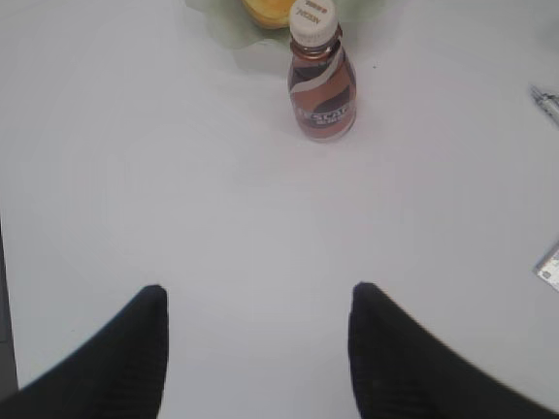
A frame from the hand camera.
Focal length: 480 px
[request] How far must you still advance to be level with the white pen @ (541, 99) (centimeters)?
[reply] That'd be 33.1 centimeters.
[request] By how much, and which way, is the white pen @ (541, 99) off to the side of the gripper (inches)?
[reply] Just about 10.1 inches right.
